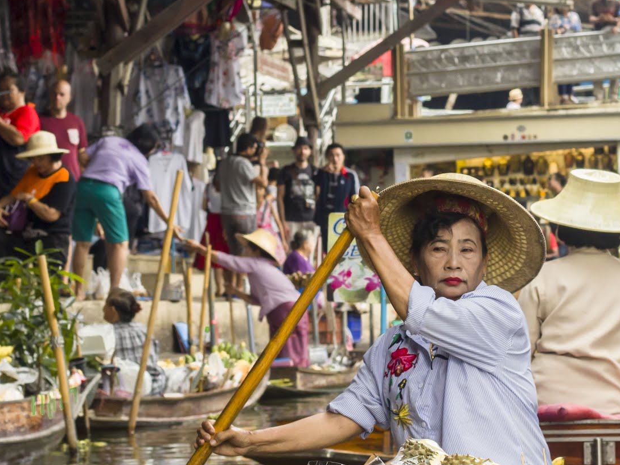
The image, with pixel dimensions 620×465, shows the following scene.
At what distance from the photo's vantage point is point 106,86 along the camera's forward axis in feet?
36.0

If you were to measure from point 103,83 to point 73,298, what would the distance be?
2.72 meters

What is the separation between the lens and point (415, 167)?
20744mm

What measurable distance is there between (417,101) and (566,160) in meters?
2.41

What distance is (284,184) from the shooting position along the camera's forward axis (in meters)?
13.9

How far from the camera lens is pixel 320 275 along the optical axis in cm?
374

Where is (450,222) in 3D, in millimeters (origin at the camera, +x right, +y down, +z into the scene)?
(373, -26, 3620)

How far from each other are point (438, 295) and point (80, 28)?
1035 centimetres

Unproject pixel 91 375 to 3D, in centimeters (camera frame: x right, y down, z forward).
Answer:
(-140, 92, 881)

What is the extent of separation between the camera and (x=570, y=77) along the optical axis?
19192 millimetres

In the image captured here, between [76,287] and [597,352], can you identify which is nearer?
[597,352]

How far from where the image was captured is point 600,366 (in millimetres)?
5872

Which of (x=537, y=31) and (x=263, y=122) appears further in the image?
(x=537, y=31)

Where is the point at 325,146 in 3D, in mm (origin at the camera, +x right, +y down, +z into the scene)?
(204, -1139, 18015)

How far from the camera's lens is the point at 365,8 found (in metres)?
26.2

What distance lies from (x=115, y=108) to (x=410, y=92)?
32.3 feet

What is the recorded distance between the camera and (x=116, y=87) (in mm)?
11015

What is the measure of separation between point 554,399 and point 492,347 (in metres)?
2.66

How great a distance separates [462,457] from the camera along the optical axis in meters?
3.22

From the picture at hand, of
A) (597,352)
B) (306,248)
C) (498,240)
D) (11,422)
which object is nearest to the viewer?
(498,240)

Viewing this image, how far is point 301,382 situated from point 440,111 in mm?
10553

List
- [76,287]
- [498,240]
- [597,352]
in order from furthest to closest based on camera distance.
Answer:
1. [76,287]
2. [597,352]
3. [498,240]

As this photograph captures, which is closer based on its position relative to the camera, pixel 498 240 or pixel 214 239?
pixel 498 240
